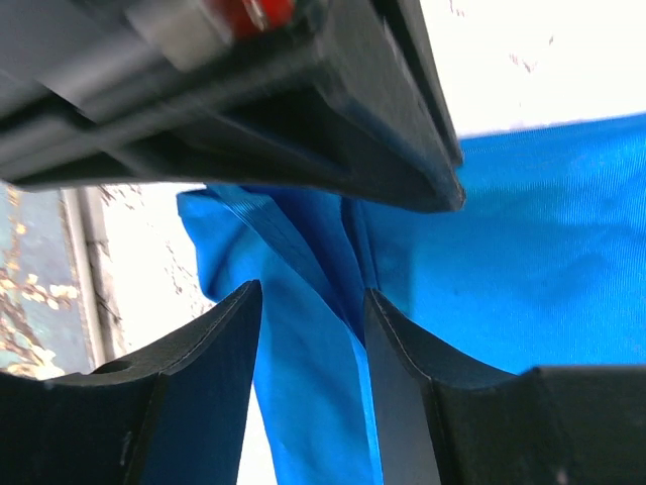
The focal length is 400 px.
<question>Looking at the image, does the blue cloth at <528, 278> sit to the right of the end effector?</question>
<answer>Yes.</answer>
